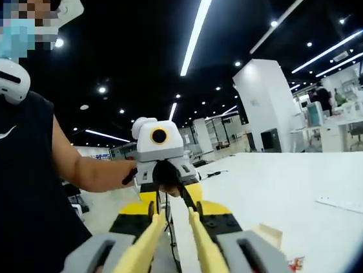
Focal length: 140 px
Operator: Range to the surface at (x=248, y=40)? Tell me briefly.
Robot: Somewhere near 6.9 feet.
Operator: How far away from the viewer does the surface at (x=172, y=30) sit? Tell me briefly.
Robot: 5.7 feet, roughly.
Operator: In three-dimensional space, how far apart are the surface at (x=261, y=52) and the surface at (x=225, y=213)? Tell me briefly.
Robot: Roughly 12.3 feet.
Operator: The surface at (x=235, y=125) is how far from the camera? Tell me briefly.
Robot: I'd say 18.2 feet.
